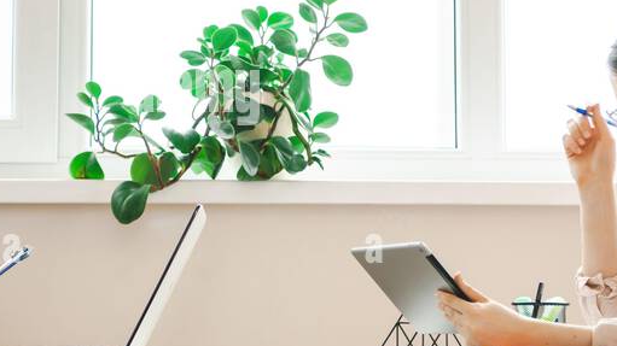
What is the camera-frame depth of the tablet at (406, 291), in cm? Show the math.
Edges: (380, 244), (452, 332)
Physical size across the view ≈ 17.7 cm
Apparent size = √((452 - 380)² + (332 - 244)²) = 114 px
Focal length ≈ 1220 px
Depth = focal length · physical size / apparent size = 1220 · 17.7 / 114 = 189.4 cm
